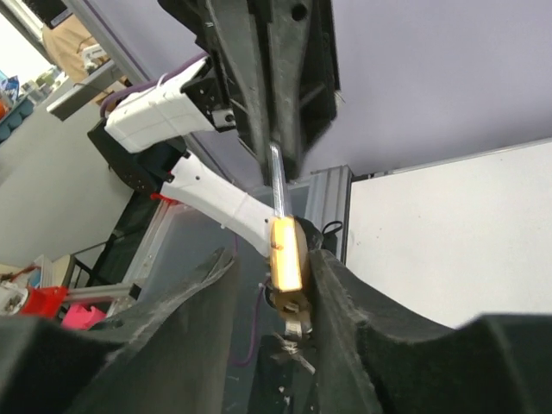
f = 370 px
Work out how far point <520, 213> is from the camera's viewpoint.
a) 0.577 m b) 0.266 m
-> a) 0.577 m
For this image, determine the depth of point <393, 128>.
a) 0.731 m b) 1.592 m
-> a) 0.731 m
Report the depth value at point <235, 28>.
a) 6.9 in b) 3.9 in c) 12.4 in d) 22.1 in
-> a) 6.9 in
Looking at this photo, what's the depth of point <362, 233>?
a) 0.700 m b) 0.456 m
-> a) 0.700 m
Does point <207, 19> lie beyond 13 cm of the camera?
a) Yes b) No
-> a) Yes
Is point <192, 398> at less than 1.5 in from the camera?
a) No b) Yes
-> a) No
